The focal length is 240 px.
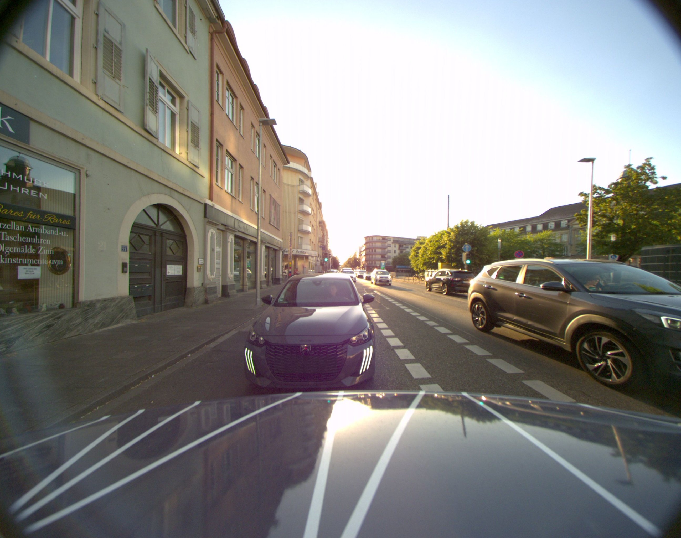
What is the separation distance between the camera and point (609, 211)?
607 inches

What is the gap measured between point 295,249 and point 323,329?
32890mm

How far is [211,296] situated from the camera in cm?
946

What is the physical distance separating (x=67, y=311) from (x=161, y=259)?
2.90 metres

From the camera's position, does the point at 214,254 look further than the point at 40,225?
Yes

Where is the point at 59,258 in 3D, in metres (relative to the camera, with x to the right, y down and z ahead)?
(-5.45, -0.26, 4.61)

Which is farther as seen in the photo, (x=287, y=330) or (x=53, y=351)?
(x=53, y=351)

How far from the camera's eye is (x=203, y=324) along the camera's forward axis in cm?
669

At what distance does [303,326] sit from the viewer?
10.3 feet

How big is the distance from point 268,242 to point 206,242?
8109 mm

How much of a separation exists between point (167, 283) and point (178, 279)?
0.52 meters

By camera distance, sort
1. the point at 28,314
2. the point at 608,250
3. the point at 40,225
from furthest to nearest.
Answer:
the point at 608,250, the point at 28,314, the point at 40,225

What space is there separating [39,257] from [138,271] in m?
1.86

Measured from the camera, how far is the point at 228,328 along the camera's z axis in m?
6.28

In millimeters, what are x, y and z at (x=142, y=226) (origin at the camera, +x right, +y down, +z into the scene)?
(-5499, -1254, 6599)

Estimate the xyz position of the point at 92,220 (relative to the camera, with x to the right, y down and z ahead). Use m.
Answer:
(-5.23, -1.08, 5.02)

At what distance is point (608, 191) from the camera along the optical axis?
46.6 feet

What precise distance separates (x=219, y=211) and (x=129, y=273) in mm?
4652

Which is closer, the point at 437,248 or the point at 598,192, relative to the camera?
the point at 598,192

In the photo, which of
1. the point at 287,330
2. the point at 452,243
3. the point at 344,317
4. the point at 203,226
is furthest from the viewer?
the point at 452,243

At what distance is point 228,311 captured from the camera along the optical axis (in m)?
8.66

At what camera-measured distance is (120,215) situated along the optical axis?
5637 mm

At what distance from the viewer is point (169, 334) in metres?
5.61
